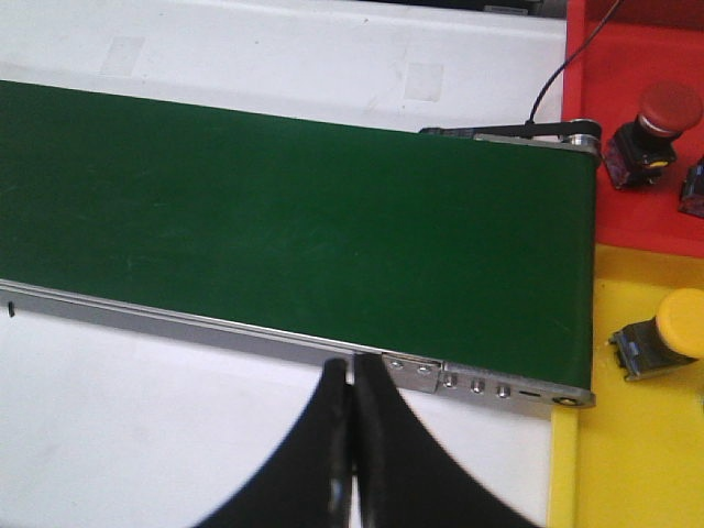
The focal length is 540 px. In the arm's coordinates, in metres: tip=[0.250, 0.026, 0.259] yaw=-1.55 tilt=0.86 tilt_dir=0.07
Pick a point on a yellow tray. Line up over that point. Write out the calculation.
Yellow tray: at (627, 453)
Going straight down, the gripper lands at: (387, 496)
Offset right in the picture ≈ 0.146 m
Offset up in the picture ≈ 0.020 m
Picture right, in the arm's axes = (cos(yaw), sin(yaw)) = (cos(-1.55), sin(-1.55)) = (0.021, -1.000)
Picture up, in the arm's axes = (-sin(yaw), cos(yaw)) = (1.000, 0.021)
Move = offset right * picture right + offset up * picture up = 0.146 * (0.021, -1.000) + 0.020 * (1.000, 0.021) = (0.023, -0.146) m
New position = tip + move = (0.250, 0.026) + (0.023, -0.146) = (0.273, -0.120) m
Distance to move = sqrt(0.023^2 + (-0.146)^2) = 0.148 m
Lined up before the move (within 0.02 m)? 0.148 >= 0.02, so no
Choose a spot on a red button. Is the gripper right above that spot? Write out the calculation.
Red button: at (671, 105)
Going straight down, the gripper lands at: (387, 496)
Offset right in the picture ≈ 0.190 m
Offset up in the picture ≈ 0.214 m
Picture right, in the arm's axes = (cos(yaw), sin(yaw)) = (cos(-1.55), sin(-1.55)) = (0.021, -1.000)
Picture up, in the arm's axes = (-sin(yaw), cos(yaw)) = (1.000, 0.021)
Move = offset right * picture right + offset up * picture up = 0.190 * (0.021, -1.000) + 0.214 * (1.000, 0.021) = (0.218, -0.186) m
New position = tip + move = (0.250, 0.026) + (0.218, -0.186) = (0.468, -0.160) m
Distance to move = sqrt(0.218^2 + (-0.186)^2) = 0.287 m
Lined up (within 0.02 m)? 0.287 >= 0.02, so no
